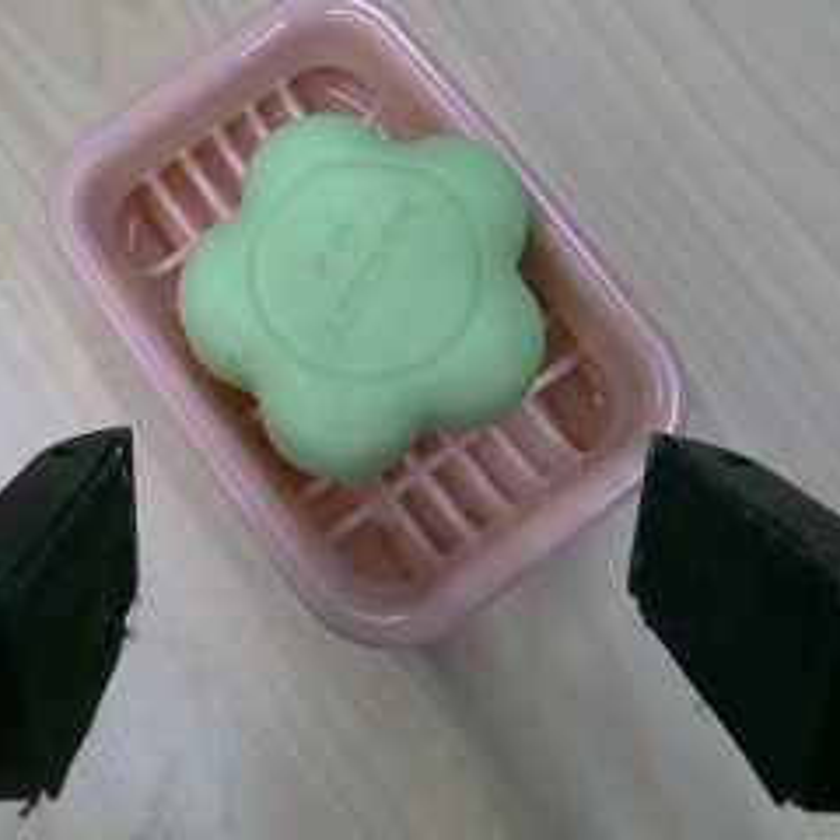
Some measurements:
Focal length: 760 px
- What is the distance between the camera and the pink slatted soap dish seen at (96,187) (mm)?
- 156 mm
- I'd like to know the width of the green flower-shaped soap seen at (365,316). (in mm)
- 63 mm
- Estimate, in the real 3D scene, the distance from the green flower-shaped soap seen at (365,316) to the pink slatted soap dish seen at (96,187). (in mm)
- 68 mm
